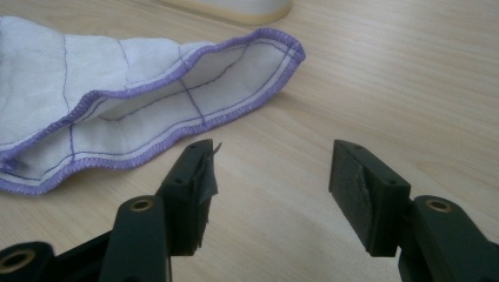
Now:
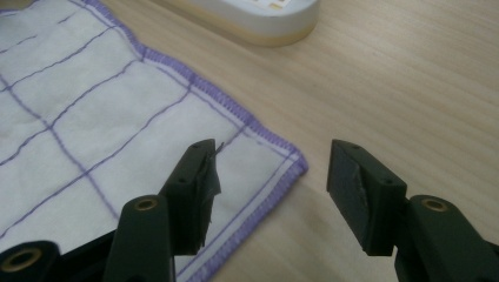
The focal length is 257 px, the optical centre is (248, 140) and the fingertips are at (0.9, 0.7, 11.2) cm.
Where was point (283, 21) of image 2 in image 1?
[264, 1]
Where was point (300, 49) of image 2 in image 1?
[284, 24]
